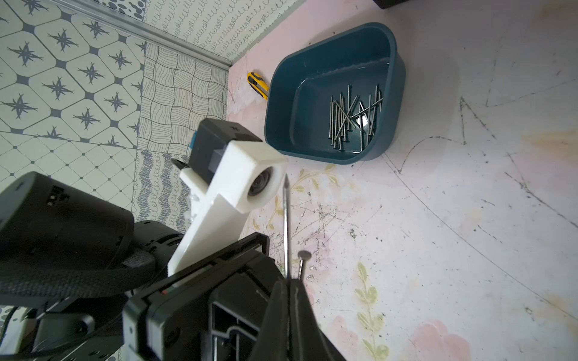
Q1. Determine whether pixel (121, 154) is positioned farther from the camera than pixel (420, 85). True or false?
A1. True

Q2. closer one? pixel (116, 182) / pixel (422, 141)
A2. Pixel (422, 141)

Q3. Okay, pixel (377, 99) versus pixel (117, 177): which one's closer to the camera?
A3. Pixel (377, 99)

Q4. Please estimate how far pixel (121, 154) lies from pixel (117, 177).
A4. 6.1 cm

